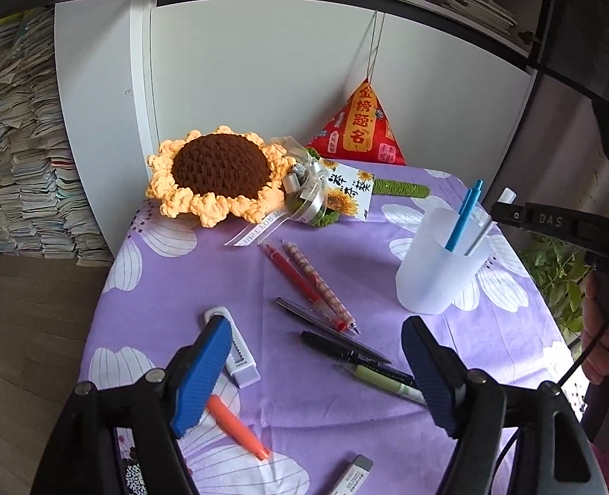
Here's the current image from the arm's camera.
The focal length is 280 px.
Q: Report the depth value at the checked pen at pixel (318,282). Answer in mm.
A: 285 mm.
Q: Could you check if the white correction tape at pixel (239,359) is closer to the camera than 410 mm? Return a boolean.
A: True
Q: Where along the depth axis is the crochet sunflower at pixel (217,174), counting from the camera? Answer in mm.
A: 307 mm.
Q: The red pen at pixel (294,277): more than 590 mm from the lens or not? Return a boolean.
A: False
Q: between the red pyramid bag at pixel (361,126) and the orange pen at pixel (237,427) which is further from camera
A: The red pyramid bag.
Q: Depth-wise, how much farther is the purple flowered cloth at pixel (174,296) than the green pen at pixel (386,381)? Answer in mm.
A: 48 mm.
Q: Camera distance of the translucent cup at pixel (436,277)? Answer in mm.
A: 234 mm.
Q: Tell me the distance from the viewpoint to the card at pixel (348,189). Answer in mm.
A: 374 mm.
